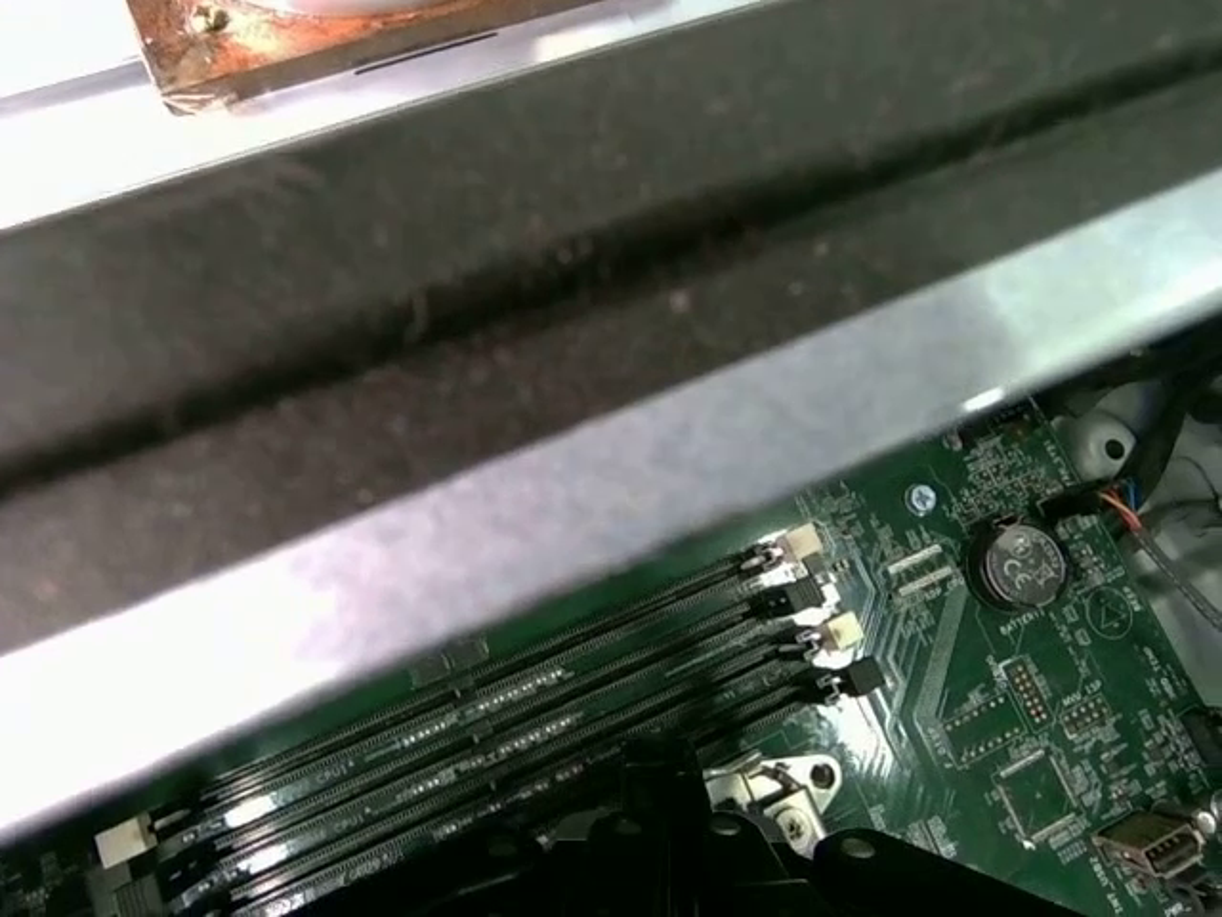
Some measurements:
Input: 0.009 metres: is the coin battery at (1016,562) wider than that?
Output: Yes
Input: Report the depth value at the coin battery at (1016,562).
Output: About 180 millimetres
